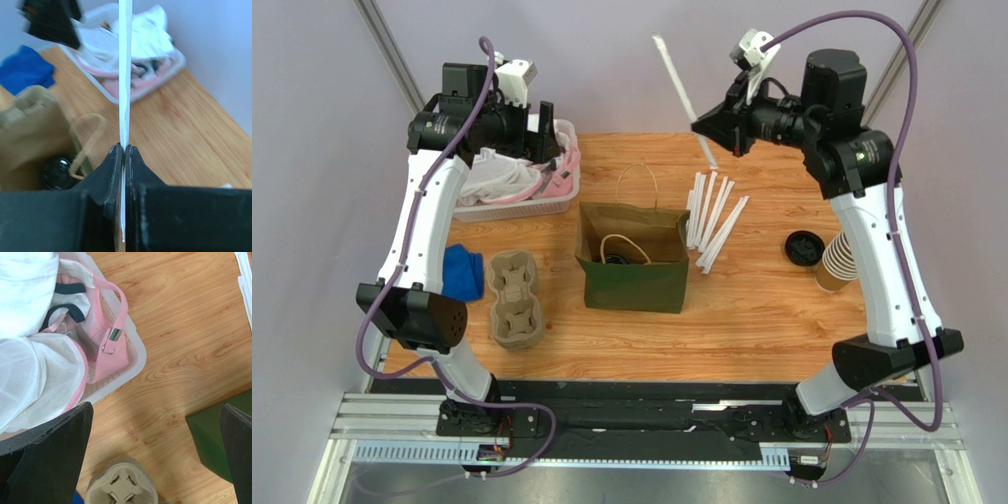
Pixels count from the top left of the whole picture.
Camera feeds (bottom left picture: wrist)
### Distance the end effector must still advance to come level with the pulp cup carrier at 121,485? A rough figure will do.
0.03 m forward.

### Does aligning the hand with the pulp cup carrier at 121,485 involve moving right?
No.

